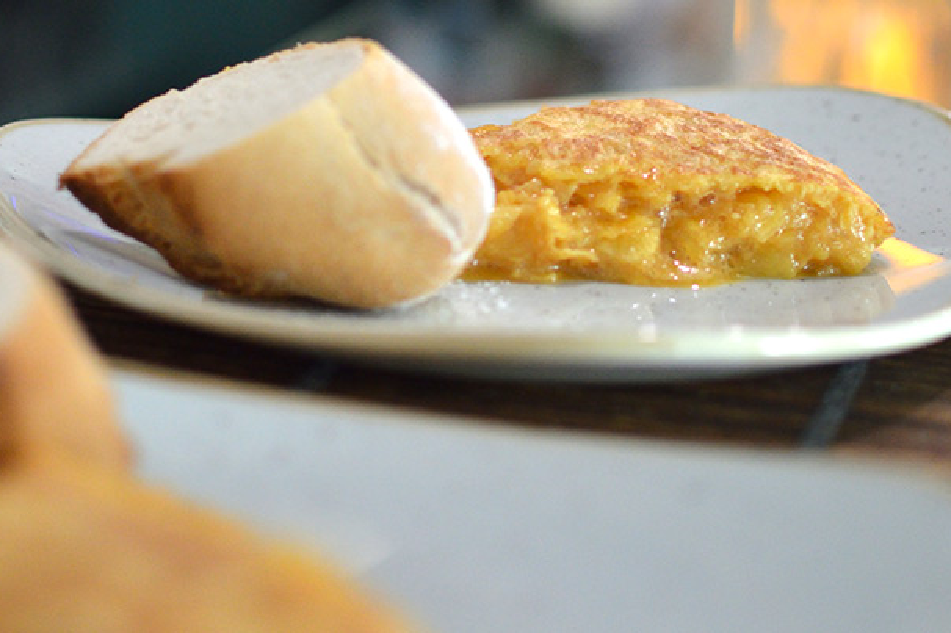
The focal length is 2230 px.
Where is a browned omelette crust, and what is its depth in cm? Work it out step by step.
Position in the image: (665, 199)
Edge pixels: (495, 184), (887, 218)
Apparent size = √((887 - 495)² + (218 - 184)²) = 393 px
Physical size ≈ 8.5 cm
Distance from the camera = focal length · physical size / apparent size = 2230 · 8.5 / 393 = 48.2 cm
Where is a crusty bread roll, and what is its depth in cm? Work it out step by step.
Position in the image: (296, 177)
Edge pixels: (68, 168), (491, 187)
Apparent size = √((491 - 68)² + (187 - 168)²) = 423 px
Physical size ≈ 8.3 cm
Distance from the camera = focal length · physical size / apparent size = 2230 · 8.3 / 423 = 43.8 cm
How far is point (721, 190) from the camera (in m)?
0.486
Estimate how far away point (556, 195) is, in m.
0.485
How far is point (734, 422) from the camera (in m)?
0.416
